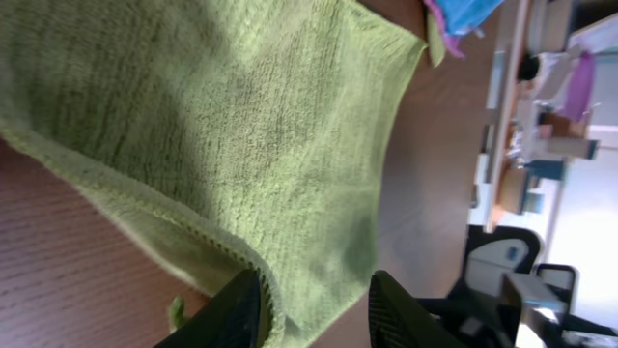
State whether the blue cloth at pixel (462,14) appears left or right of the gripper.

Right, as far as I can tell.

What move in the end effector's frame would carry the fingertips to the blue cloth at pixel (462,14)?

Go 184 millimetres right, 80 millimetres up and 356 millimetres forward.

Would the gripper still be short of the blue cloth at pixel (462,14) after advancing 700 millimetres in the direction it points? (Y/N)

N.

